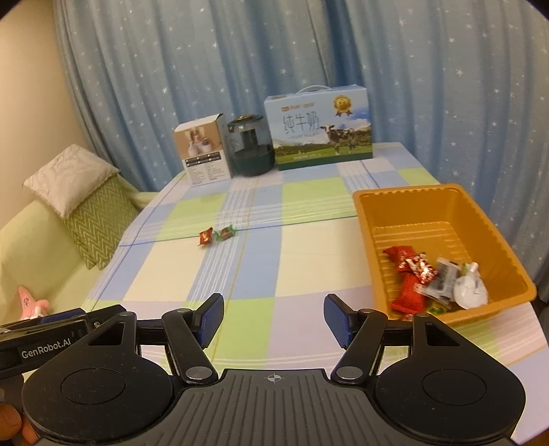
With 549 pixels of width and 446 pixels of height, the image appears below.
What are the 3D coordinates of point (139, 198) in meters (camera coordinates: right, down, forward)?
(-0.758, -0.221, 1.311)

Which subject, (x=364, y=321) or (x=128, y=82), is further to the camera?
(x=128, y=82)

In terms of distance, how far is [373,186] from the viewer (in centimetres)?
54.0

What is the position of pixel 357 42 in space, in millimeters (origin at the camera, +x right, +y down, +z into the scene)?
(256, -595, 584)

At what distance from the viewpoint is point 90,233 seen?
3.450ft

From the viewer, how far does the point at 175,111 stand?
1.01 metres

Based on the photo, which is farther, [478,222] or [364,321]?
[478,222]

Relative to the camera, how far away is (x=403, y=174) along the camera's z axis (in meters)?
0.56

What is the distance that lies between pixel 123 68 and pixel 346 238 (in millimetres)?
1363

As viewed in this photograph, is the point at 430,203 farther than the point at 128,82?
No

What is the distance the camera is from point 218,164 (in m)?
0.71

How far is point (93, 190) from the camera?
3.504ft

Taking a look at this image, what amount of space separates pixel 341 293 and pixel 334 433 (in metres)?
0.32

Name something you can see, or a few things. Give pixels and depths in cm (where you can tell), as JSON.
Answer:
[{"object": "orange tray", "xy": [369, 220]}, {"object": "green candy", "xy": [225, 232], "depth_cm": 49.8}, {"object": "red candy", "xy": [205, 236], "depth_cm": 49.6}]

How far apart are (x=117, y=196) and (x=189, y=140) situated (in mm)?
797

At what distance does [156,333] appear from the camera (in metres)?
0.08

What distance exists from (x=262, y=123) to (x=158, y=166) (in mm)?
896

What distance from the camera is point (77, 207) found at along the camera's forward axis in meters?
0.99
